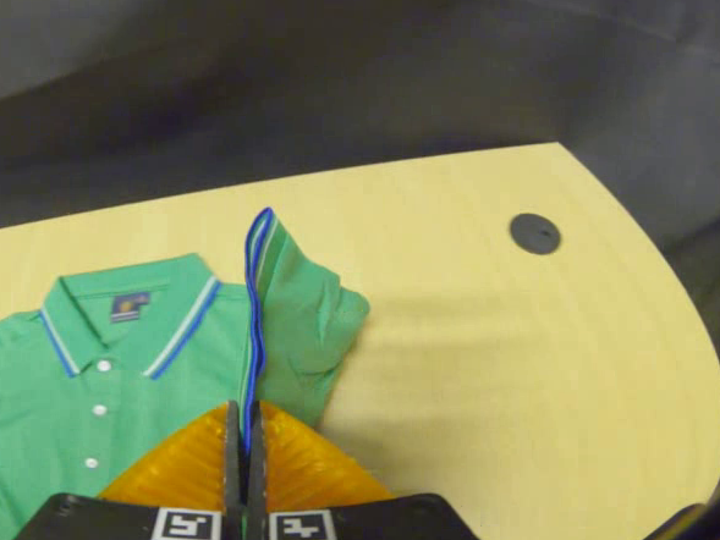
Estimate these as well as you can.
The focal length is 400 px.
### At what distance from the camera does pixel (159, 387) appear? Roughly is fine.
229 millimetres

### At what distance from the camera does pixel (3, 265) appear? Roughly is fine.
302 millimetres

### At what distance from the camera does pixel (67, 478) appear? Roughly is fine.
172 millimetres

### At what distance from the camera does pixel (457, 361) appear? Roughly is fine.
267 millimetres

### At what distance from the camera does pixel (481, 390) appear? Roughly is fine.
252 millimetres

### At what distance from the camera does pixel (62, 374) appear? Roughly is fine.
226 millimetres

